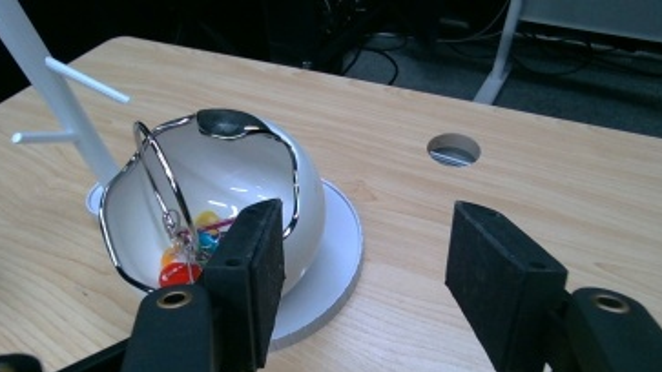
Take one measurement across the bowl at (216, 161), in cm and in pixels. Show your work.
Actual size ~ 13.6 cm
Edges: (101, 201), (323, 201)
Apparent size = 323 - 101 = 222 px
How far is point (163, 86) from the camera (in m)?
0.494
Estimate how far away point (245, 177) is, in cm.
28.7
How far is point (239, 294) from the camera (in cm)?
7.4
